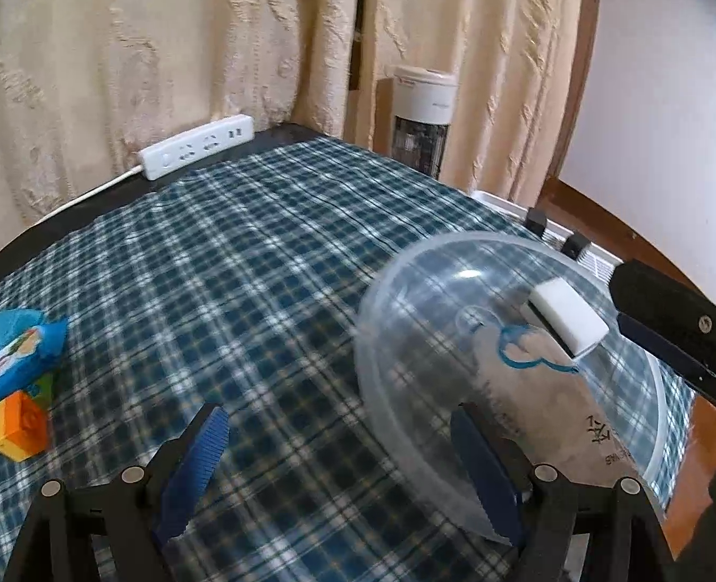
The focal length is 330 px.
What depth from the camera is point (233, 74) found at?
389 millimetres

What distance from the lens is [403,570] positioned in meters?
0.110

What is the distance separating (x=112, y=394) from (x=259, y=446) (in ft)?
0.354

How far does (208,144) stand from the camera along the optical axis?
16.52 inches

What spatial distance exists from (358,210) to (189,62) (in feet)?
1.138

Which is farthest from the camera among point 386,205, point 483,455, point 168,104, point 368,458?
point 168,104

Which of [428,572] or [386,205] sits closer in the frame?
[428,572]

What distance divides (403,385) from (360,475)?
0.060 meters

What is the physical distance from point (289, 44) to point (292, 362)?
1.655 feet

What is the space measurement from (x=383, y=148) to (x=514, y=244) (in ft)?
1.469

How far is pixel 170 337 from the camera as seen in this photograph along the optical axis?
19.5 cm

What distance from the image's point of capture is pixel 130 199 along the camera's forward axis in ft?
1.109

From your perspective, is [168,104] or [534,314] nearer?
[534,314]

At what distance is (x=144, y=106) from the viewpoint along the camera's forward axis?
336mm

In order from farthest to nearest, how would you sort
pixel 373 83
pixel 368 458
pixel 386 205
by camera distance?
pixel 373 83, pixel 386 205, pixel 368 458

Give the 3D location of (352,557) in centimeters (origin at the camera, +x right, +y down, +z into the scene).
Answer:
(-0.1, 12.2, 11.5)

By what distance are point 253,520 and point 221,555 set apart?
26 millimetres

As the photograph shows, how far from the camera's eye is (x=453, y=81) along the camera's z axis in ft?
1.620

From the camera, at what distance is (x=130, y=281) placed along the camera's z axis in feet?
0.766

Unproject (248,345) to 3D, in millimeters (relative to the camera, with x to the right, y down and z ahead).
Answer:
(-69, 34, 197)

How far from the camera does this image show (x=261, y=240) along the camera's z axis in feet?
0.900

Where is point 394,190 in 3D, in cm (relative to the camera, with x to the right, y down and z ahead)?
(4.1, -11.3, 35.4)

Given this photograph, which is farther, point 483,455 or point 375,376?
point 375,376
